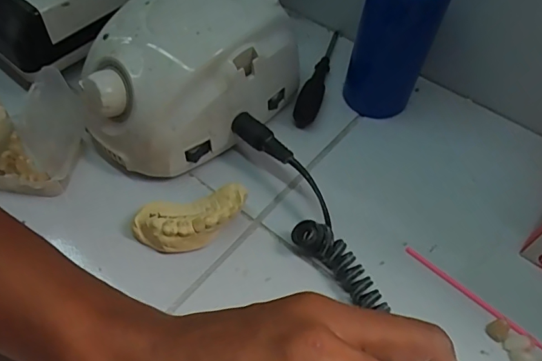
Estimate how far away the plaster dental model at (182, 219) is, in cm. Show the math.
Opposite edges: (131, 229), (245, 200)
Actual span ≈ 7.3 cm
Apparent span = sqrt((245 - 131)^2 + (229 - 200)^2) = 118 px
Focal length ≈ 470 px
Distance = focal length * actual span / apparent span = 470 * 7.3 / 118 = 29.1 cm
